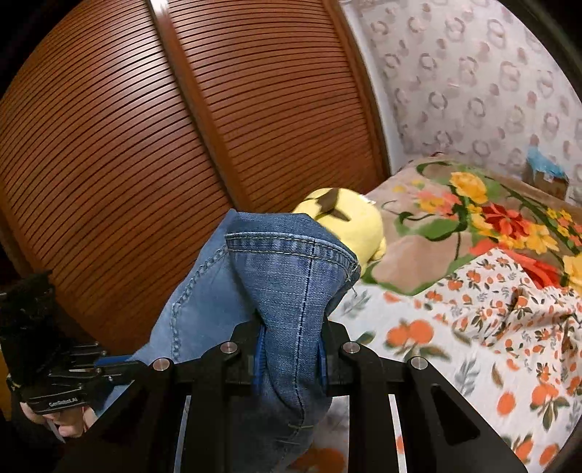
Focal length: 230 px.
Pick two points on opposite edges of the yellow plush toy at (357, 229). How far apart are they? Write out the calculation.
True size ~ 24.6 cm
Opposite edges: (314, 191), (384, 253)
Size in pixels = sqrt((384 - 314)**2 + (253 - 191)**2) = 94 px
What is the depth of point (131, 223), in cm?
51.8
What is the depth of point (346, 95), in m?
0.744
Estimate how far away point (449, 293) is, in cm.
39.3
